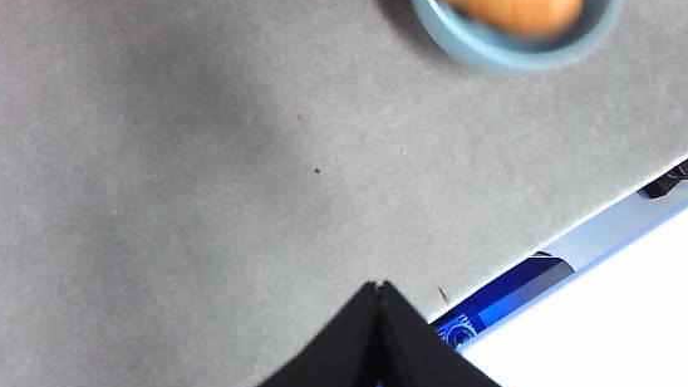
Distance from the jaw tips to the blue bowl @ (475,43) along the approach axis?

9.1 in

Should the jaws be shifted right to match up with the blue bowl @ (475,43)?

yes

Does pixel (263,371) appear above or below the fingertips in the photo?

below

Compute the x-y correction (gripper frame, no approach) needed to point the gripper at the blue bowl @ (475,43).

right: 2.2 in, up: 1.3 in

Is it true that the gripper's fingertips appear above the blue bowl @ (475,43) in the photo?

no

